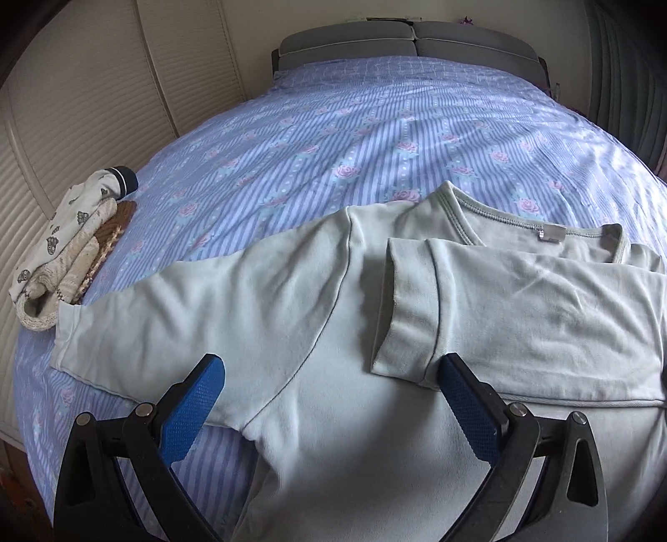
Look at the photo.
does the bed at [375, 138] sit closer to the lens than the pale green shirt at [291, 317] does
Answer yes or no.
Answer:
No
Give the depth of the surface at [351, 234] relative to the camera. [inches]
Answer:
About 5.7 in
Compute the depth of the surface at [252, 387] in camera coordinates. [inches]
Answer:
About 4.4 in
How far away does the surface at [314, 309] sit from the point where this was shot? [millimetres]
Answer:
About 131 mm
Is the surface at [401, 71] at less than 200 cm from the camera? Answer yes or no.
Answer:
Yes
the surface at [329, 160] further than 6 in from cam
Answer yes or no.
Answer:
Yes
